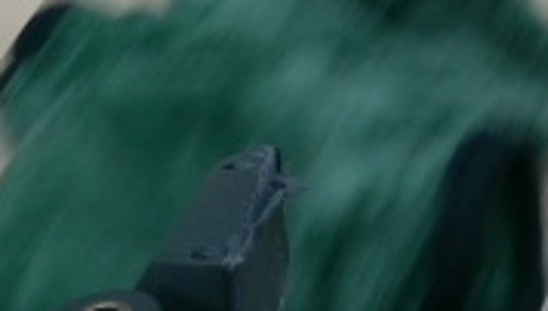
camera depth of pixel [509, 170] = 13 cm
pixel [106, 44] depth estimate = 20 cm
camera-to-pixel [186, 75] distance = 18 cm
